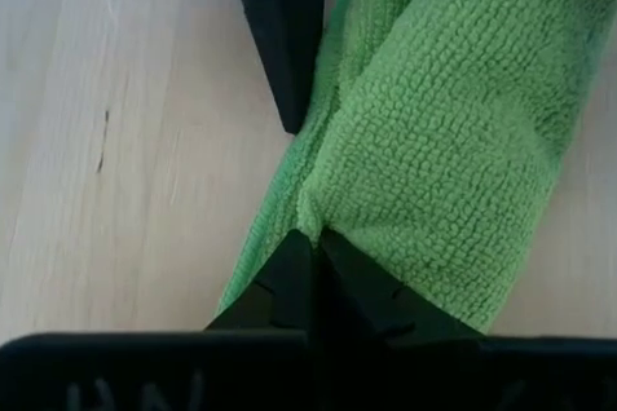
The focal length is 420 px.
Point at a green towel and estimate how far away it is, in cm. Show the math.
Pixel: (471, 23)
Endpoints: (316, 83), (558, 174)
Apparent size = √((558 − 316)² + (174 − 83)²) = 259 px
Actual size ≈ 6.7 cm
Depth = focal length × actual size ÷ apparent size = 420 × 6.7 ÷ 259 = 10.9 cm
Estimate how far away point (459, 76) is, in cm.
10.3
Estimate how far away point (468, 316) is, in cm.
10.2
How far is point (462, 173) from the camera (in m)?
0.102
